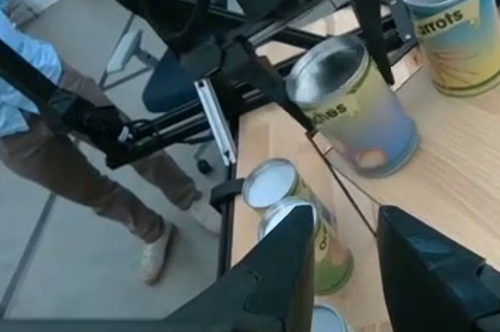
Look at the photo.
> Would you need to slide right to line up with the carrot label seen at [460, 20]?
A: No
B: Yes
B
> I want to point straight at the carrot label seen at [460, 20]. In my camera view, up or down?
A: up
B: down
A
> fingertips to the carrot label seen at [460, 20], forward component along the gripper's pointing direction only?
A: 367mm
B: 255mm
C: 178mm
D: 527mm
B
